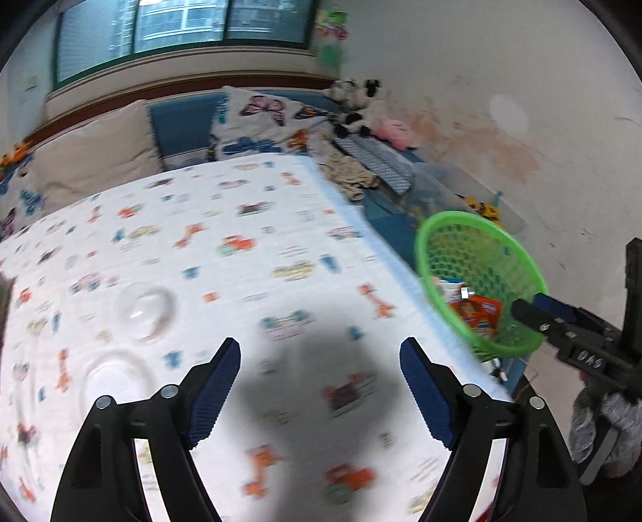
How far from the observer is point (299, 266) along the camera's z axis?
301 millimetres

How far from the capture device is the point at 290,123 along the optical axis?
3.395 feet

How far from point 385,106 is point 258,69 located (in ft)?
3.353

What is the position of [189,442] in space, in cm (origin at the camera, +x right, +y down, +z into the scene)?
(-3.8, 5.2, 5.1)

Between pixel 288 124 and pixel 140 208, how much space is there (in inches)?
35.33

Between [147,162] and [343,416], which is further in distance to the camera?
[147,162]

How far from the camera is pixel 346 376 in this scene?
214 millimetres

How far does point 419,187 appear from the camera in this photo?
84.8cm

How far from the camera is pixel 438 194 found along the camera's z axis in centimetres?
77.4

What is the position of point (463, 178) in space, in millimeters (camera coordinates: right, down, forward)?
(610, -362, 921)

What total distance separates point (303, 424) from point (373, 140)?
1.212 meters

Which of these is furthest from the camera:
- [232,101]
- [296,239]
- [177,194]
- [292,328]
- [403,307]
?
[232,101]

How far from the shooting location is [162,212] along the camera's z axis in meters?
0.331

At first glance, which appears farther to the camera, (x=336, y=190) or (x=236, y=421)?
(x=336, y=190)

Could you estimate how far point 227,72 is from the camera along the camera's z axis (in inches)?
48.45

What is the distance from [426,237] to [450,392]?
0.316 m

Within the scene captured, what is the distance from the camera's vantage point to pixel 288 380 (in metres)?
0.203
